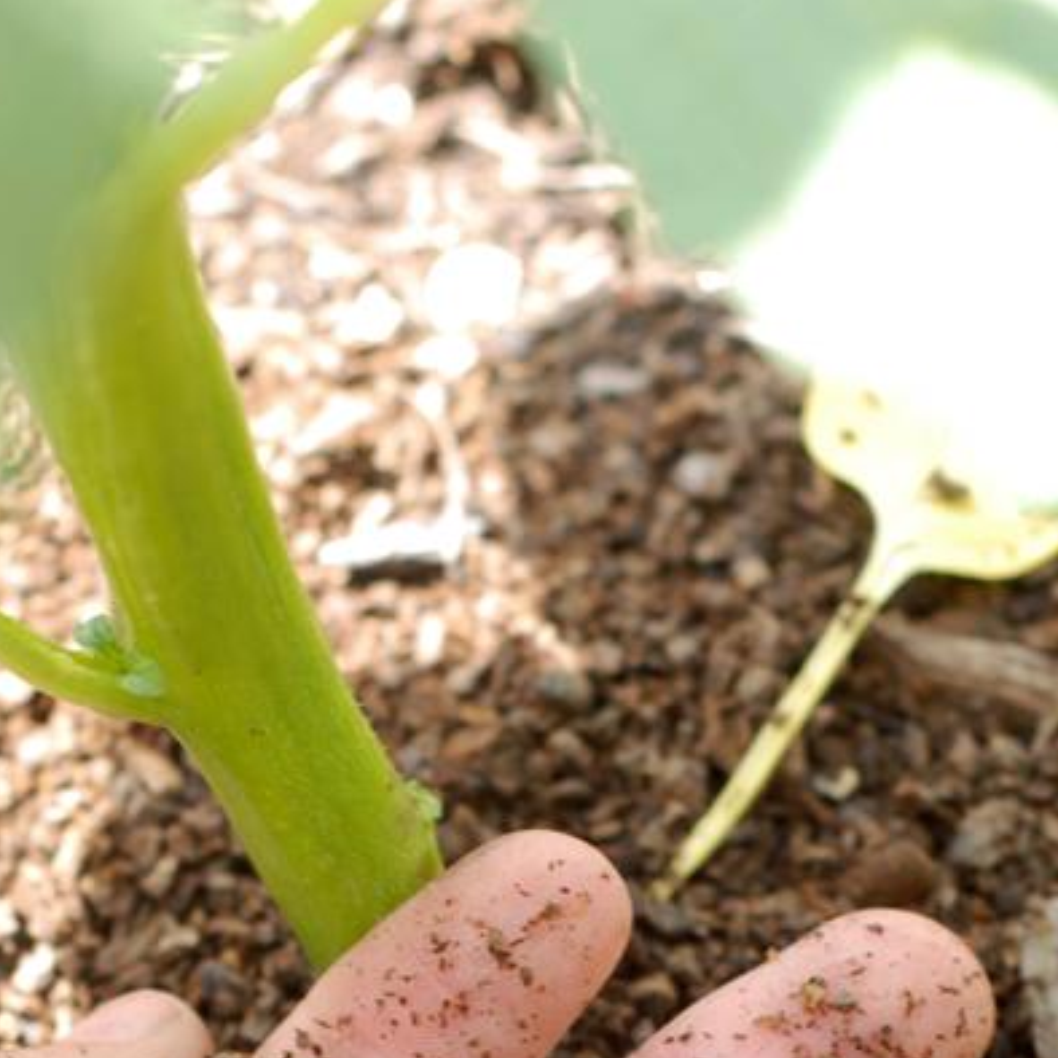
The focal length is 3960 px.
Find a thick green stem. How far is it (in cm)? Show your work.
Location: (218, 581)
Opposite edges: (84, 237), (358, 935)
Span in the image = √((358 - 84)² + (935 - 237)²) = 750 px
Physical span ≈ 7.0 cm
Depth = focal length · physical span / span in the image = 3960 · 7.0 / 750 = 37.0 cm
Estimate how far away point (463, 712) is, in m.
0.47
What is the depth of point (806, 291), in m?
0.30
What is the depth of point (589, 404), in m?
0.50
